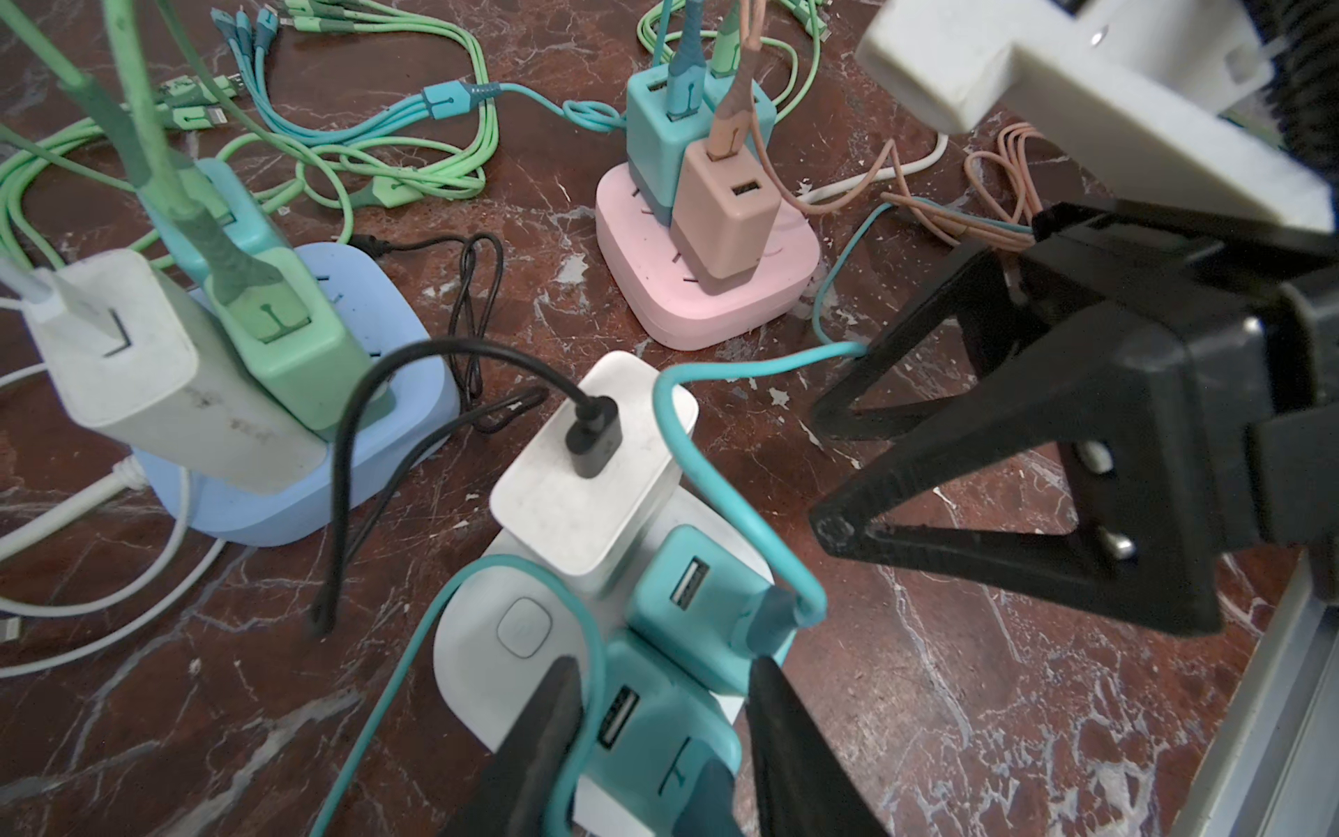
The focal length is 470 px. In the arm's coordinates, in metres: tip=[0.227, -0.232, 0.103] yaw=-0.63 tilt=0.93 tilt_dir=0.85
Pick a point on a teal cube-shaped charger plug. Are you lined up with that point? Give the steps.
Teal cube-shaped charger plug: pixel (653, 748)
Spot straight below the gripper: (653, 685)
Offset right in the picture ≈ 0.000 m
Offset up in the picture ≈ -0.011 m
Picture right, in the arm's axes = (cos(yaw), sin(yaw)) = (cos(-0.63), sin(-0.63)) = (0.808, -0.589)
Picture up, in the arm's axes = (-sin(yaw), cos(yaw)) = (0.589, 0.808)
Move = offset right × picture right + offset up × picture up = 0.000 × (0.808, -0.589) + (-0.011) × (0.589, 0.808) = (-0.006, -0.009) m
New position = tip + move = (0.227, -0.232) + (-0.006, -0.009) = (0.221, -0.241) m
Distance to move = √((-0.006)² + (-0.009)²) = 0.011 m
Lined up (within 0.02 m)? 0.011 < 0.02, so yes
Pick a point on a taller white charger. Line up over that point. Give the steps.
Taller white charger: pixel (601, 493)
Spot straight below the gripper: (653, 685)
Offset right in the picture ≈ -0.014 m
Offset up in the picture ≈ 0.040 m
Picture right, in the arm's axes = (cos(yaw), sin(yaw)) = (cos(-0.63), sin(-0.63)) = (0.808, -0.589)
Picture up, in the arm's axes = (-sin(yaw), cos(yaw)) = (0.589, 0.808)
Move = offset right × picture right + offset up × picture up = -0.014 × (0.808, -0.589) + 0.040 × (0.589, 0.808) = (0.012, 0.041) m
New position = tip + move = (0.227, -0.232) + (0.012, 0.041) = (0.239, -0.191) m
Distance to move = √(0.012² + 0.041²) = 0.043 m
Already lined up (within 0.02 m)? 0.043 ≥ 0.02, so no
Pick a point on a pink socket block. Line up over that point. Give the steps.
Pink socket block: pixel (723, 312)
Spot straight below the gripper: (653, 685)
Offset right in the picture ≈ 0.036 m
Offset up in the picture ≈ 0.139 m
Picture right, in the arm's axes = (cos(yaw), sin(yaw)) = (cos(-0.63), sin(-0.63)) = (0.808, -0.589)
Picture up, in the arm's axes = (-sin(yaw), cos(yaw)) = (0.589, 0.808)
Move = offset right × picture right + offset up × picture up = 0.036 × (0.808, -0.589) + 0.139 × (0.589, 0.808) = (0.111, 0.091) m
New position = tip + move = (0.227, -0.232) + (0.111, 0.091) = (0.338, -0.141) m
Distance to move = √(0.111² + 0.091²) = 0.144 m
Already lined up (within 0.02 m)? 0.144 ≥ 0.02, so no
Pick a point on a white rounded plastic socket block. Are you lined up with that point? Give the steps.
White rounded plastic socket block: pixel (472, 636)
Spot straight below the gripper: (653, 685)
Offset right in the picture ≈ -0.053 m
Offset up in the picture ≈ 0.012 m
Picture right, in the arm's axes = (cos(yaw), sin(yaw)) = (cos(-0.63), sin(-0.63)) = (0.808, -0.589)
Picture up, in the arm's axes = (-sin(yaw), cos(yaw)) = (0.589, 0.808)
Move = offset right × picture right + offset up × picture up = -0.053 × (0.808, -0.589) + 0.012 × (0.589, 0.808) = (-0.036, 0.041) m
New position = tip + move = (0.227, -0.232) + (-0.036, 0.041) = (0.191, -0.191) m
Distance to move = √((-0.036)² + 0.041²) = 0.055 m
Lined up (within 0.02 m)? 0.055 ≥ 0.02, so no
